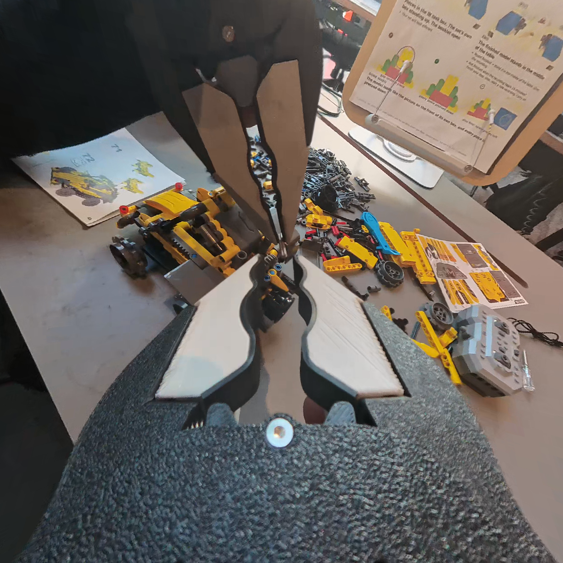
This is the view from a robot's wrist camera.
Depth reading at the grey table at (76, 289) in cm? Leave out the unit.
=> 20.7
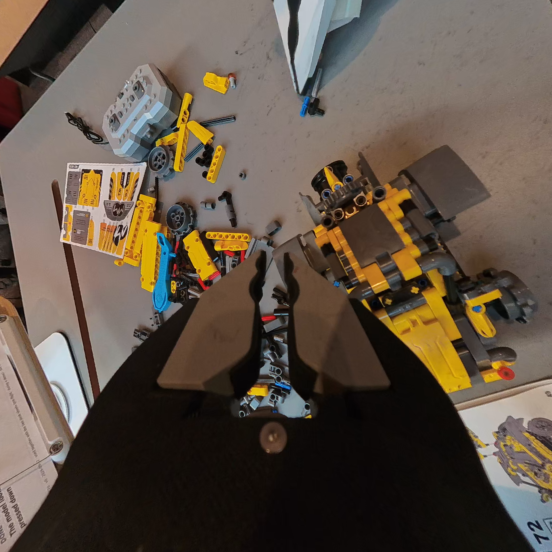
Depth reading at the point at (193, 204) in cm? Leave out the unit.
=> 28.1
